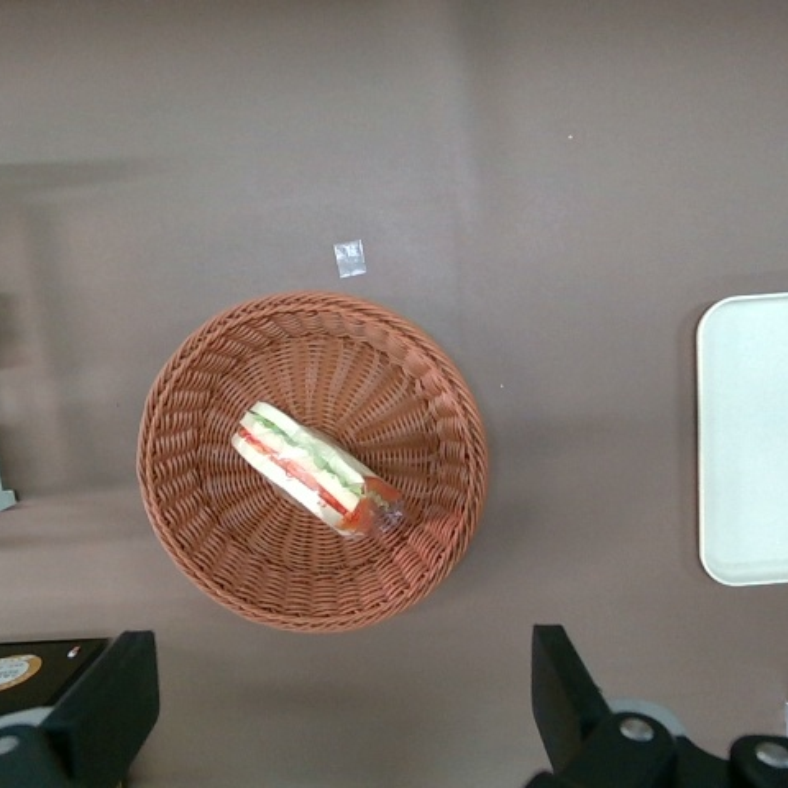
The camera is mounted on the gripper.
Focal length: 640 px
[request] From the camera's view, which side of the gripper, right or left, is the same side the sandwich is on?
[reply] Left.
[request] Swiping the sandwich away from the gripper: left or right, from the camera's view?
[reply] Left.
